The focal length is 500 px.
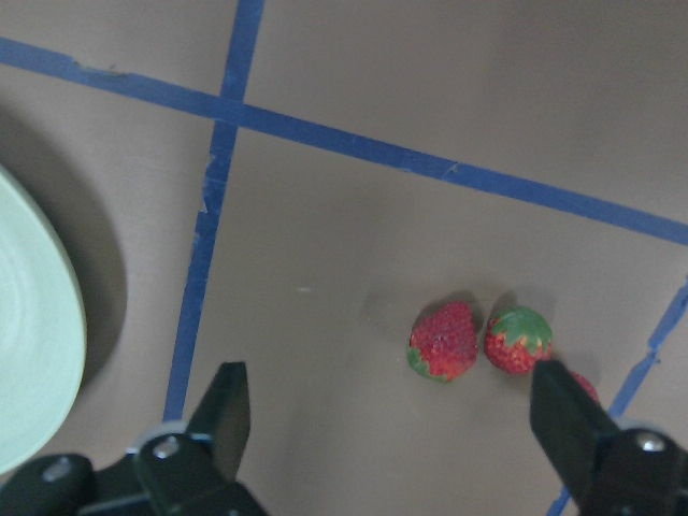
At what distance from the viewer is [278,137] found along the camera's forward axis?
0.701 ft

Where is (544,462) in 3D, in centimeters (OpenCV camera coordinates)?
(11.4, 12.2, 29.6)

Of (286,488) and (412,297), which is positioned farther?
(286,488)

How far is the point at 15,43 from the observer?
0.195 meters

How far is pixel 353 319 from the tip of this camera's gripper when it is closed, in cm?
9.3

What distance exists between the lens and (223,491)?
8.1cm

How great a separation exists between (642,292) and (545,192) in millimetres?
79

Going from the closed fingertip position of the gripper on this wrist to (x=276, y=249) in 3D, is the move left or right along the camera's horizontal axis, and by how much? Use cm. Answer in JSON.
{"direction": "left", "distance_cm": 4.7}

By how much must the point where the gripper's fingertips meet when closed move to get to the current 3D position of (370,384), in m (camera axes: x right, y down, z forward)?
(-0.002, 0.029, 0.108)

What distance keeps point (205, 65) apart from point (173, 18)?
0.065 feet

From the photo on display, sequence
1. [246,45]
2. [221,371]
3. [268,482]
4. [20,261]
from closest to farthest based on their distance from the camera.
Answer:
1. [221,371]
2. [246,45]
3. [20,261]
4. [268,482]

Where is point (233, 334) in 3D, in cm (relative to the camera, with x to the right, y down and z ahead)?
(-5.9, 3.9, 25.1)

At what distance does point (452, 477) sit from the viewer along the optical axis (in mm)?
297

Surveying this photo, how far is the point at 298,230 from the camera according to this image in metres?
0.231

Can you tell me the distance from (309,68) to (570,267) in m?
0.154

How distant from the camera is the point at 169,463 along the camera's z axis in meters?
0.096

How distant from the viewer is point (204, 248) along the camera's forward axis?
0.761 feet

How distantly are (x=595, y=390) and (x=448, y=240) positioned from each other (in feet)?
0.364

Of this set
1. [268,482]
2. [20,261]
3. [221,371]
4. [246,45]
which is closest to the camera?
[221,371]

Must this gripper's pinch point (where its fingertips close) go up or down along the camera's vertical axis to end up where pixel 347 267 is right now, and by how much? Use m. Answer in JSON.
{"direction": "up", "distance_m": 0.034}

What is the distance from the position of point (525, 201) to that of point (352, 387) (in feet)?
0.424

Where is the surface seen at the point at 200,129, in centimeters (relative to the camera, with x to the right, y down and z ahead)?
(-6.4, -5.3, 21.1)

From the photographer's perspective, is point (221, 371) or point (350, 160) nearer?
point (221, 371)

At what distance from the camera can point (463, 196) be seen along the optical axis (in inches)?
8.99

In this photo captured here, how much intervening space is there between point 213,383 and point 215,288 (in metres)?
0.114

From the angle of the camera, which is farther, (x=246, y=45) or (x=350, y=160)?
(x=350, y=160)

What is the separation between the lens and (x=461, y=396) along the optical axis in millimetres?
274
